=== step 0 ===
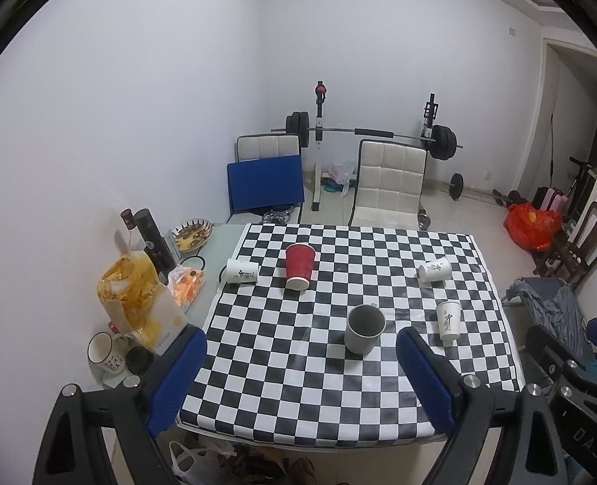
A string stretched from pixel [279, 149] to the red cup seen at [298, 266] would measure 104 cm.
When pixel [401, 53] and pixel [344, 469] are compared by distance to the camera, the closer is pixel [344, 469].
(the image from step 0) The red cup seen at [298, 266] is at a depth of 69 cm.
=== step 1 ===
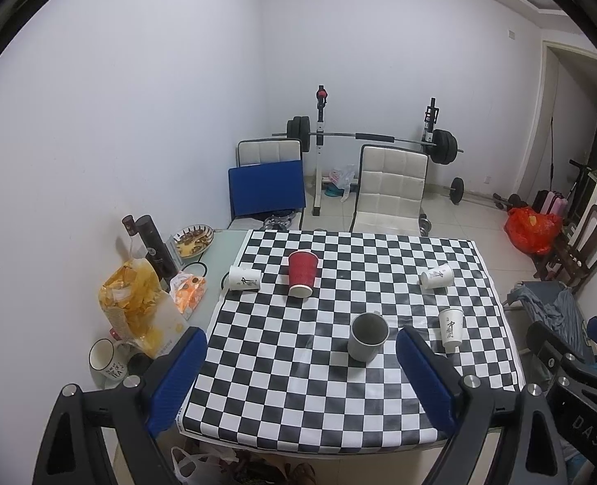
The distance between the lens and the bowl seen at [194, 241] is 89 cm.
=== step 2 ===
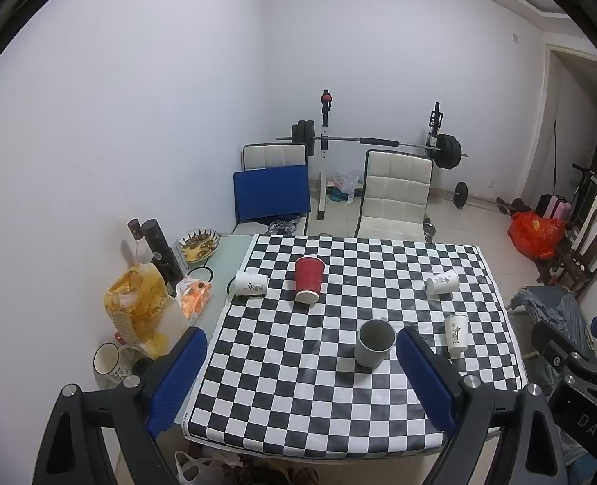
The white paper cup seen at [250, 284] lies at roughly 69 cm from the camera.
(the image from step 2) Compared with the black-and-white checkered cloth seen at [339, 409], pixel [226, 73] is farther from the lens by 67 cm.
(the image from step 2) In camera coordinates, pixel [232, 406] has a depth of 47 cm.
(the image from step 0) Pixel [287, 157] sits 145 cm from the camera.
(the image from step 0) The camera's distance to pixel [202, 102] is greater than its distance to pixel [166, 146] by 20 cm.
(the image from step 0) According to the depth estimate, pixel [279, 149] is 149 cm from the camera.
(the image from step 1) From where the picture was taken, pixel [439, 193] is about 258 cm away.
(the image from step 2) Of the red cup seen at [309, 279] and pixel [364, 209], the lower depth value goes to the red cup seen at [309, 279].
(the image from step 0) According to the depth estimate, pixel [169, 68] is 71 cm from the camera.
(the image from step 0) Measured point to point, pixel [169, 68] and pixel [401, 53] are 203 cm apart.
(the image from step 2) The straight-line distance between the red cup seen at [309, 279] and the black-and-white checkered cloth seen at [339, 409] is 35 cm.
